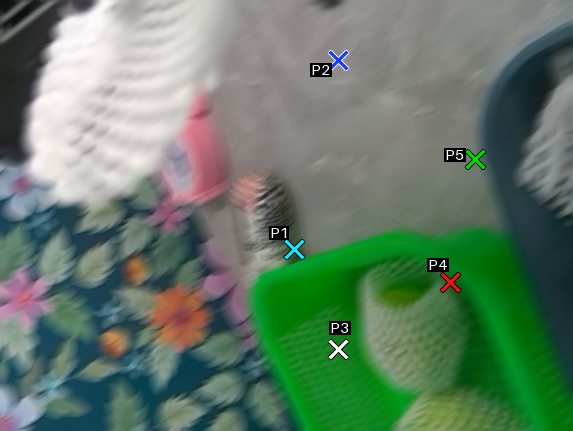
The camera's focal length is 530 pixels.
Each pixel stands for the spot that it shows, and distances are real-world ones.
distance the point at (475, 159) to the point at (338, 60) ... 13.6 cm.
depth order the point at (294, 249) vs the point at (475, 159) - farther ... The point at (294, 249).
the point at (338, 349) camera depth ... 55.2 cm.
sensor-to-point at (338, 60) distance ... 47.2 cm.
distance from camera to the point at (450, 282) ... 43.5 cm.
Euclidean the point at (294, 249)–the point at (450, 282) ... 19.9 cm.
